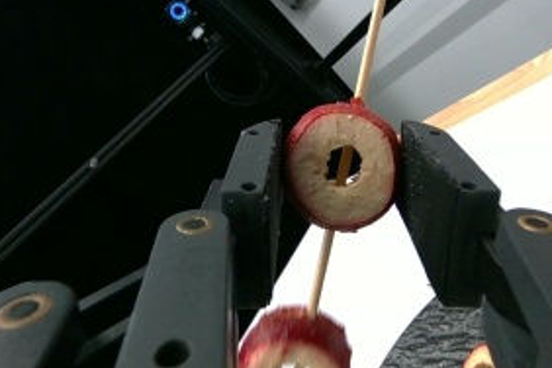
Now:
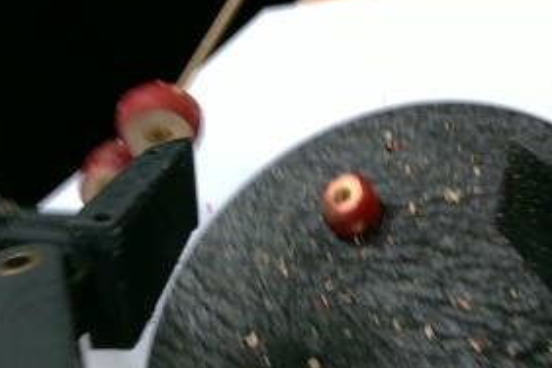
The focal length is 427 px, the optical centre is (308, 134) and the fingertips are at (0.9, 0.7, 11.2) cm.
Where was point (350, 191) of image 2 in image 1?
[489, 366]
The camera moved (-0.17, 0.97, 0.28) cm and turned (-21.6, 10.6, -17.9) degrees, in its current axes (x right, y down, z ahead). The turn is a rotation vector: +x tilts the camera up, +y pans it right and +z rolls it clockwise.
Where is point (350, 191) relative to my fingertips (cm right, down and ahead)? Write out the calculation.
Same point in image 1: (489, 366)
Lens distortion: small, but the shift is too small to rely on once the turn is undone
Estimated depth ≈ 20.8 cm
Right of the camera = (x − centre x) × depth / focal length = (350 − 308) × 20.8 / 427 = 2.0 cm
Down from the camera = (y − centre y) × depth / focal length = (191 − 134) × 20.8 / 427 = 2.8 cm
From the fingertips = (right, down, depth) − fingertips = (2.0, 2.8, 20.8) − (0.9, 0.7, 11.2) = (1.1, 2.1, 9.6) cm
Would the fingertips close on that exact spot? no
